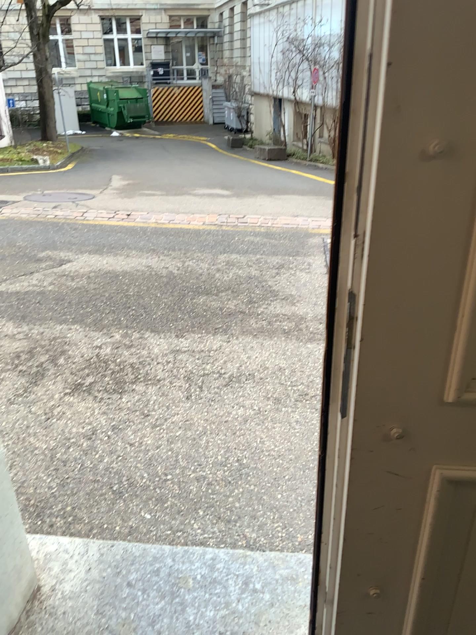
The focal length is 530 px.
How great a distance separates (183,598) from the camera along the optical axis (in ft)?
5.25

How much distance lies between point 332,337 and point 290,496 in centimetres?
153

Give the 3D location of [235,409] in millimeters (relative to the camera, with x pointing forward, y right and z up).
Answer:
(2738, -8, -512)

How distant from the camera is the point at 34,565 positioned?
67.6 inches

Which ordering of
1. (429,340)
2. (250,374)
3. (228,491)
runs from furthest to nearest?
(250,374) → (228,491) → (429,340)

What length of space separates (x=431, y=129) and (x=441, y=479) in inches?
20.4

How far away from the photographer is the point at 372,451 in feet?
2.68

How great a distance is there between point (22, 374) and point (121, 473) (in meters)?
1.09

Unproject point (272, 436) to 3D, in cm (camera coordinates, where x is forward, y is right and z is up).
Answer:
(254, 17, -61)

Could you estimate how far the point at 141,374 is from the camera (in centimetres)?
304

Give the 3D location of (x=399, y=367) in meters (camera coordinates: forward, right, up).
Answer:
(0.75, 0.23, -0.08)

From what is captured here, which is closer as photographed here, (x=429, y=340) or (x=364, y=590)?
(x=429, y=340)

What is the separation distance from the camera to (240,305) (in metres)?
4.01

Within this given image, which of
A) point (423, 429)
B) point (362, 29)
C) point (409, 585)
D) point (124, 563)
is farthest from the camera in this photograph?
point (124, 563)

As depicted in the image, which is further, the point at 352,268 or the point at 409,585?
the point at 409,585

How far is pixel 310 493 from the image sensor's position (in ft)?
7.05

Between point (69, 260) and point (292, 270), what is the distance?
80.3 inches

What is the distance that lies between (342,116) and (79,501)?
1.92 metres

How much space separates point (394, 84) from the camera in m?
0.60

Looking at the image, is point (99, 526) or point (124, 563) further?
point (99, 526)

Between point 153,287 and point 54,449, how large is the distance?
204 centimetres

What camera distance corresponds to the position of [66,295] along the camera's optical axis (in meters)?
4.09

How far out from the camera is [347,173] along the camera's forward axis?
0.70 m
